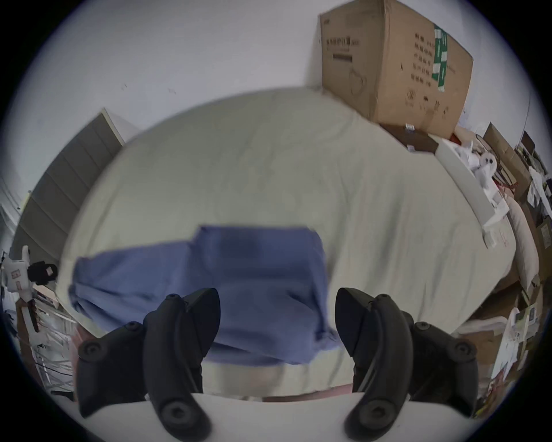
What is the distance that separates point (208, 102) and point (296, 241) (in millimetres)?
1036

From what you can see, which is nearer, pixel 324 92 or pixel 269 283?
pixel 269 283

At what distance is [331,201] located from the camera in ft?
0.875

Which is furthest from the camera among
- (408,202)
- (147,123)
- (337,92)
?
(147,123)

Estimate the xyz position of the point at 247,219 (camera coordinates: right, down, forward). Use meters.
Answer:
(-0.047, -0.003, 0.266)

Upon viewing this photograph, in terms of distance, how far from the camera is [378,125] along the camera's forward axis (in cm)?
42.0

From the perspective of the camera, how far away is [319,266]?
20.1 centimetres

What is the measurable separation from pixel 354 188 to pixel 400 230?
0.113m

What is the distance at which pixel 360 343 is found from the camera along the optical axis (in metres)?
0.063

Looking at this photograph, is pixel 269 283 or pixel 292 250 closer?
pixel 269 283

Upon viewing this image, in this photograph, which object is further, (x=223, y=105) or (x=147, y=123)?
(x=147, y=123)

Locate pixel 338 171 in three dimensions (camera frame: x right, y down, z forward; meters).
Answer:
(0.126, -0.100, 0.305)

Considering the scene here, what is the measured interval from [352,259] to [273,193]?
0.173 metres

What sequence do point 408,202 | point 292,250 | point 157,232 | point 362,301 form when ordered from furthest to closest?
point 157,232, point 408,202, point 292,250, point 362,301

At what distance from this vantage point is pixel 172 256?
0.238 meters

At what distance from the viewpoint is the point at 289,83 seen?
75.5cm

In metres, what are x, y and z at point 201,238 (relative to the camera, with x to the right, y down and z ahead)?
(-0.120, 0.028, 0.248)

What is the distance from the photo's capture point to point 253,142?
397 millimetres

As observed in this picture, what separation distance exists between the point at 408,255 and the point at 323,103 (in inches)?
25.31

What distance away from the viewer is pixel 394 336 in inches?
1.68

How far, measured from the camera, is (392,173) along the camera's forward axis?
291mm

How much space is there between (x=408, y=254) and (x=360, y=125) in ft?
1.398

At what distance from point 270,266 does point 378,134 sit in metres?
0.482
